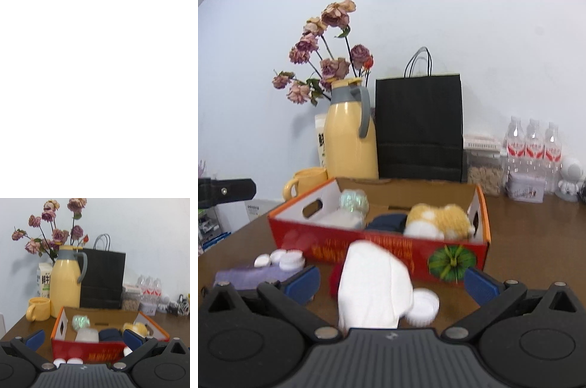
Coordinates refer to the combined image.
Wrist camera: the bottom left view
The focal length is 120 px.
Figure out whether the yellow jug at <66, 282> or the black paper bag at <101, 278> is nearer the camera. The yellow jug
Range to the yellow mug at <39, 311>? 45.4 cm
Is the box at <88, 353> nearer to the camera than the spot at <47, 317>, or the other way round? The box at <88, 353>
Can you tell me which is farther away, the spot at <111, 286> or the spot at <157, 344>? The spot at <111, 286>
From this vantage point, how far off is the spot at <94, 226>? 68.5 cm
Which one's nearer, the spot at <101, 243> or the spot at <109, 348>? The spot at <109, 348>
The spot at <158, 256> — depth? 75.5 cm
